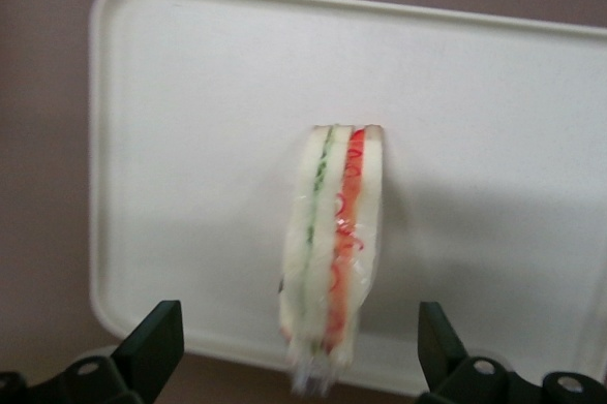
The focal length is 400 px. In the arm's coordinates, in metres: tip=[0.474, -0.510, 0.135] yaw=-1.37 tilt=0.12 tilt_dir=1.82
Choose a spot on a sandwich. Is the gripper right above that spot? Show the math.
Sandwich: at (332, 246)
Where the gripper would land: (321, 263)
Gap right in the image ~ 0.006 m
Gap up in the image ~ 0.009 m
Image right, in the arm's axes = (cos(yaw), sin(yaw)) = (cos(-1.37), sin(-1.37)) = (0.199, -0.980)
Image up, in the arm's axes = (-sin(yaw), cos(yaw)) = (0.980, 0.199)
Move = gap right * image right + gap up * image up = 0.006 * (0.199, -0.980) + 0.009 * (0.980, 0.199) = (0.010, -0.004) m
New position = tip + move = (0.474, -0.510) + (0.010, -0.004) = (0.484, -0.514) m
Distance to move = sqrt(0.010**2 + (-0.004)**2) = 0.011 m
Lined up (within 0.02 m)? 0.011 < 0.02, so yes
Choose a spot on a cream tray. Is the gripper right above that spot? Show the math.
Cream tray: at (185, 132)
Where the gripper would land: (321, 263)
Gap right in the image ~ -0.107 m
Gap up in the image ~ 0.065 m
Image right, in the arm's axes = (cos(yaw), sin(yaw)) = (cos(-1.37), sin(-1.37)) = (0.199, -0.980)
Image up, in the arm's axes = (-sin(yaw), cos(yaw)) = (0.980, 0.199)
Move = gap right * image right + gap up * image up = -0.107 * (0.199, -0.980) + 0.065 * (0.980, 0.199) = (0.042, 0.118) m
New position = tip + move = (0.474, -0.510) + (0.042, 0.118) = (0.516, -0.392) m
Distance to move = sqrt(0.042**2 + 0.118**2) = 0.125 m
Lined up (within 0.02 m)? 0.125 >= 0.02, so no
